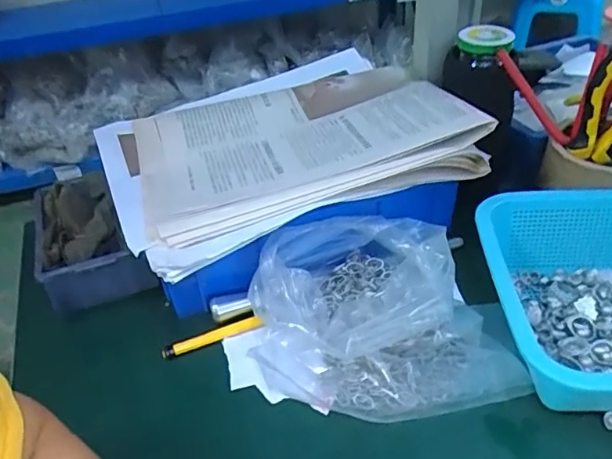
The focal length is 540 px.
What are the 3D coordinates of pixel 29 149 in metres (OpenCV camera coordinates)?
(-1.264, -0.363, 2.471)

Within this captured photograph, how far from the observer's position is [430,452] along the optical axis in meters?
0.361

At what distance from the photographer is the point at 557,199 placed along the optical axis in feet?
1.464

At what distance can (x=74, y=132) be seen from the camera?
2.385 metres

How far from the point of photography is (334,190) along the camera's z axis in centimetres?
41.1

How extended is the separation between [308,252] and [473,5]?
1.404 metres

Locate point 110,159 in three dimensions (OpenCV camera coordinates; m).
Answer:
(-0.193, -0.069, 0.534)

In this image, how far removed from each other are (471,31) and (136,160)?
1.095 feet

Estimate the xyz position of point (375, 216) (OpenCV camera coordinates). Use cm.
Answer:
(5.8, -1.1, 45.2)

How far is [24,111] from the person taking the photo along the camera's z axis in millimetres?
2491

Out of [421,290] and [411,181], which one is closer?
[421,290]

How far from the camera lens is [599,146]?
44.4 cm

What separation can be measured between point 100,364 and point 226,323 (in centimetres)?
11.2

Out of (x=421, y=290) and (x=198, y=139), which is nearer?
(x=421, y=290)

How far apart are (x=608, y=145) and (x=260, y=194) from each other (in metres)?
0.287

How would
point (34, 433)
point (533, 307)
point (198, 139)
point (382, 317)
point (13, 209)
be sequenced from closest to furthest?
point (34, 433) → point (382, 317) → point (533, 307) → point (198, 139) → point (13, 209)

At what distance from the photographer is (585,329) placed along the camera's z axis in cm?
41.8

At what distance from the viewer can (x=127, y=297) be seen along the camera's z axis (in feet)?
1.632

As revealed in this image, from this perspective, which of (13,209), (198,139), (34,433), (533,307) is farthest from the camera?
(13,209)

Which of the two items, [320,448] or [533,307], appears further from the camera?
[533,307]

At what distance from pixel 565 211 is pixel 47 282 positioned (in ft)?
1.453

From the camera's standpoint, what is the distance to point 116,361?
0.454m

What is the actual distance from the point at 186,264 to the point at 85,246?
0.549ft
